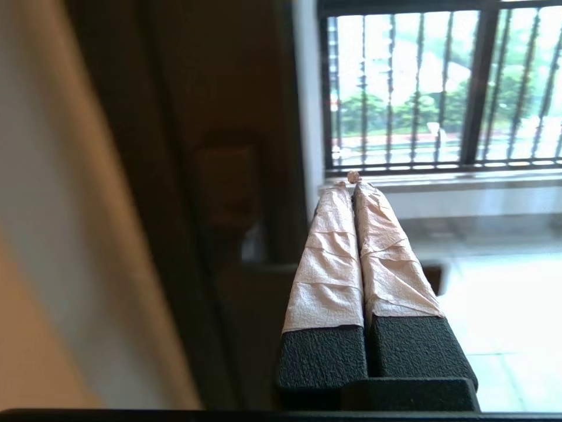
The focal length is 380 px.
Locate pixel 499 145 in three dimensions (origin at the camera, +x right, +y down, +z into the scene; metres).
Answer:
(1.149, -0.347, 1.877)

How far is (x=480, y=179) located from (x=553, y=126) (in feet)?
1.549

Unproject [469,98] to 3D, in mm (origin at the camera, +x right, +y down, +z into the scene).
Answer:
(931, -555, 1783)

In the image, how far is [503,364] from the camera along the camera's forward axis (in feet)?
4.123

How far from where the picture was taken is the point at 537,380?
3.898 feet

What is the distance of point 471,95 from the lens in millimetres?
1773

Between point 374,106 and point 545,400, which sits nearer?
point 545,400

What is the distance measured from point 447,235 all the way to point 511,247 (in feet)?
1.008

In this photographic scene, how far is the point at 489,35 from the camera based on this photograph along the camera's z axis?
5.347 ft

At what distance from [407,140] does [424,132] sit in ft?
0.307

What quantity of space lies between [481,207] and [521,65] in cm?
70.2

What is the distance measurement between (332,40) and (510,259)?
4.360ft

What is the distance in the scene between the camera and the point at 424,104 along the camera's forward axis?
182.0 centimetres

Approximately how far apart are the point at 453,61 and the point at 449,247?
2.934 ft

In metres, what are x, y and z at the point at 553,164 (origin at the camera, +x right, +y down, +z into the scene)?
(1.448, -0.249, 1.864)

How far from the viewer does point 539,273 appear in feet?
5.218

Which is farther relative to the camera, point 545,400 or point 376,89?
point 376,89

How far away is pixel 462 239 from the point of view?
73.13 inches

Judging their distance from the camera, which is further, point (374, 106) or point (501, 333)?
point (374, 106)

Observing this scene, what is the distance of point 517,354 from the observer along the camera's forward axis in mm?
1279

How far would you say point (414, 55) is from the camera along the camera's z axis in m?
1.726
